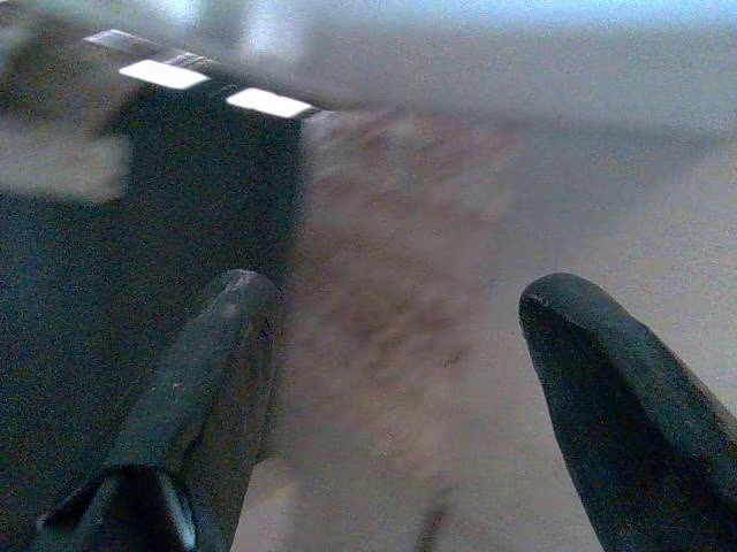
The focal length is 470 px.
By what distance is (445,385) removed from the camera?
0.797 metres

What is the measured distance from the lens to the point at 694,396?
61 mm

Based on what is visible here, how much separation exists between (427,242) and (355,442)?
1.372 ft

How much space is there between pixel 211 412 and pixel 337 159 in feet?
2.786

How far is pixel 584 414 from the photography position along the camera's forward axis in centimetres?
7.6

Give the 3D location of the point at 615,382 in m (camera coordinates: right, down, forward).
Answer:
(0.035, 0.016, 0.068)

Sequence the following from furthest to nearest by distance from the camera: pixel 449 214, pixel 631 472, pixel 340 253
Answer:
pixel 340 253 > pixel 449 214 > pixel 631 472

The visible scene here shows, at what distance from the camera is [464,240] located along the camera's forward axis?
0.765m

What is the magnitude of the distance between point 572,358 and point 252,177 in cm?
80.2

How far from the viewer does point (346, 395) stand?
0.913 meters

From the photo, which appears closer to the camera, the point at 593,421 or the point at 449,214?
the point at 593,421

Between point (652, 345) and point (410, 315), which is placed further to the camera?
point (410, 315)

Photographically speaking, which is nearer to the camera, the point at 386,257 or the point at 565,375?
the point at 565,375

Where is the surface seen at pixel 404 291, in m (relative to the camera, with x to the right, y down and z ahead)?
(0.057, 0.031, 0.826)

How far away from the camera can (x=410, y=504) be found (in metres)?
0.851

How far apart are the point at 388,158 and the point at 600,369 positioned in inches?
30.76

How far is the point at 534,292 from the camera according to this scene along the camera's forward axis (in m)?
0.098

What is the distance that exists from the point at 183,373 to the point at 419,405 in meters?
0.799

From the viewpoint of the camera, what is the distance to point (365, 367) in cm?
88.2

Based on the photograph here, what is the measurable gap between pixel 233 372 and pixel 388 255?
2.531ft

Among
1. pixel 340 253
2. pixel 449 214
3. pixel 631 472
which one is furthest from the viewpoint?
pixel 340 253

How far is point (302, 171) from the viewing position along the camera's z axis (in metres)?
0.899

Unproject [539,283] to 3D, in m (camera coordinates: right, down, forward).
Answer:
(0.035, 0.002, 0.099)
